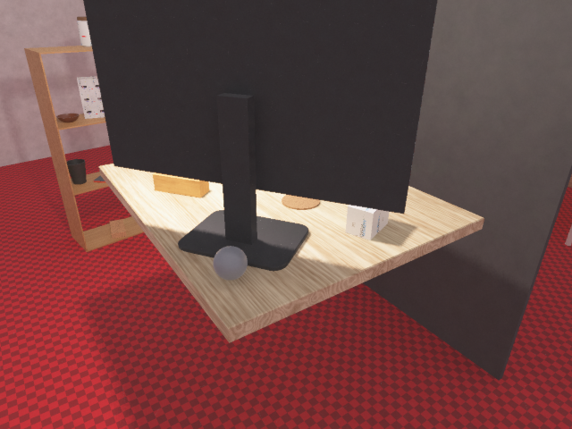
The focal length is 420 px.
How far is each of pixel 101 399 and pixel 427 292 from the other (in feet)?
3.888

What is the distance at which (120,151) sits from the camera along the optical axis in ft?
2.747

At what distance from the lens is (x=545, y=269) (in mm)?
2006

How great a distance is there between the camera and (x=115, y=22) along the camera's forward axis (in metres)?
0.719

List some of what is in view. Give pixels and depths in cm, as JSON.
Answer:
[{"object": "monitor", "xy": [265, 104], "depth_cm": 68.4}, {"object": "coaster", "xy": [299, 202], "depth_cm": 96.8}, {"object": "box", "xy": [365, 222], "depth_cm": 81.3}, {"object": "block", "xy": [180, 185], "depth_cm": 99.5}]

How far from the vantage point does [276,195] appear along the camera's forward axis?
1012 mm

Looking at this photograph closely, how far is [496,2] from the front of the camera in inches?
43.80

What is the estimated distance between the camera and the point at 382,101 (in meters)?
0.617

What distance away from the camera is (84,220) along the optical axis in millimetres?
2410

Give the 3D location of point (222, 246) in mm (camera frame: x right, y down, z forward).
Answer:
(-117, 59, 780)

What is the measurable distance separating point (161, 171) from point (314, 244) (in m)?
0.331

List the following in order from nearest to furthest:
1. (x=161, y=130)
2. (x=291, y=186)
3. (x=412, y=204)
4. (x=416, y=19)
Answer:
(x=416, y=19) < (x=291, y=186) < (x=161, y=130) < (x=412, y=204)

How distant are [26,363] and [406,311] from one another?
55.83 inches

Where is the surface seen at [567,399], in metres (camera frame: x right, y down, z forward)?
(0.913, 0.601, 1.339)

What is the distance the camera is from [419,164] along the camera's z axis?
146.0 cm

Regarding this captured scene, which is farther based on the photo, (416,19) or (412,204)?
(412,204)

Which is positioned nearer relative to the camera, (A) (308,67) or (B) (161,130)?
(A) (308,67)

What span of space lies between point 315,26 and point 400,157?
23.2 centimetres
